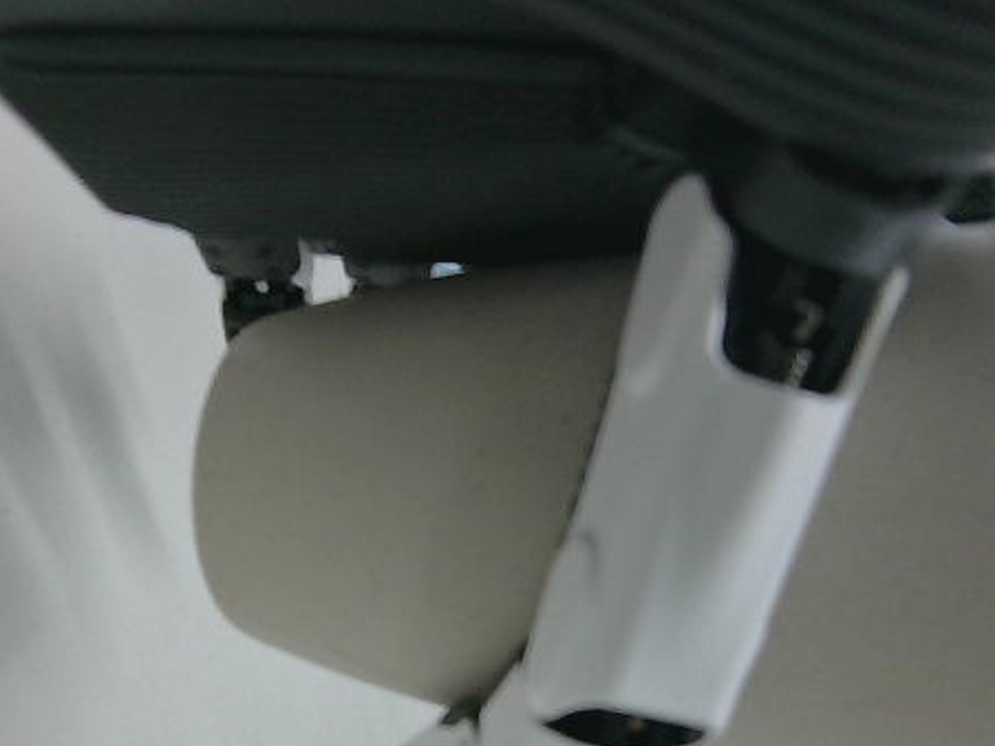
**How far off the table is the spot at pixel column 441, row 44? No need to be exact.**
14 centimeters.

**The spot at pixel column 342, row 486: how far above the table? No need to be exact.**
12 centimeters.

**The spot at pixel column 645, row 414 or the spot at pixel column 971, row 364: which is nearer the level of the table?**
The spot at pixel column 645, row 414.

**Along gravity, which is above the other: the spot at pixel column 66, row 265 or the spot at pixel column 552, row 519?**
The spot at pixel column 552, row 519.

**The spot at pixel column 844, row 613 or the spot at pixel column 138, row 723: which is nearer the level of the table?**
The spot at pixel column 138, row 723.

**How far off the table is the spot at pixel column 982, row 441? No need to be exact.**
18 centimeters.

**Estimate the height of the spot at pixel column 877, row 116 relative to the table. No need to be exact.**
17 centimeters.

